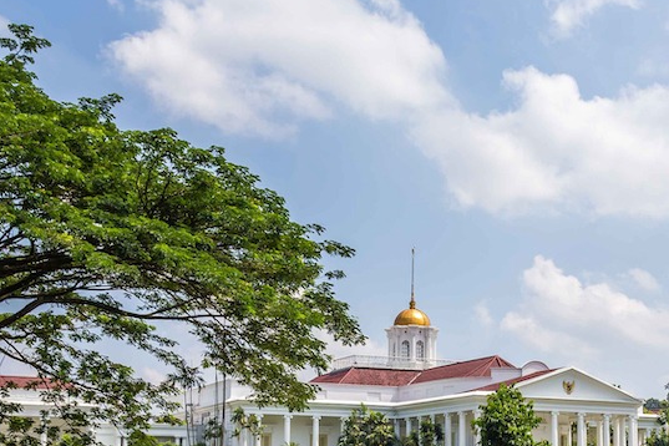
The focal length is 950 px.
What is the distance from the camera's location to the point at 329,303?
22659 millimetres

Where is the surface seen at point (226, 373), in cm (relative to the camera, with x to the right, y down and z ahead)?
(-267, 374, 2360)

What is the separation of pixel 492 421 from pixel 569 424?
29.4 m

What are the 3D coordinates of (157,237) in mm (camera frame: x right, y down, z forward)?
(-3295, 304, 18223)

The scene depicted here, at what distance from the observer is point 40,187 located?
1896cm

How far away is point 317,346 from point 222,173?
5.34 metres

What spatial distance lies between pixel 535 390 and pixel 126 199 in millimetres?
39343

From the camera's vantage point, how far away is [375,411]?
2346 inches

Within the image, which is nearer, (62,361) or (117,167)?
(117,167)

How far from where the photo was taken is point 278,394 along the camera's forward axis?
2427cm

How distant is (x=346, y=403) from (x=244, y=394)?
703 cm

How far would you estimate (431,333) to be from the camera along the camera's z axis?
246 feet

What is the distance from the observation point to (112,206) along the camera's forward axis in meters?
18.9

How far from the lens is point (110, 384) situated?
2411 centimetres

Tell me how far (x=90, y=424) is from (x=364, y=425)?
31725 millimetres

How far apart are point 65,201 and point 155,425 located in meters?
49.0

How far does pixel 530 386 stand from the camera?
5328 centimetres

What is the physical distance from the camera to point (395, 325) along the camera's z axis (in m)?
75.0

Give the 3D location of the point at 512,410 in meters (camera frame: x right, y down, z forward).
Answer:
(6.18, 6.50, 32.29)
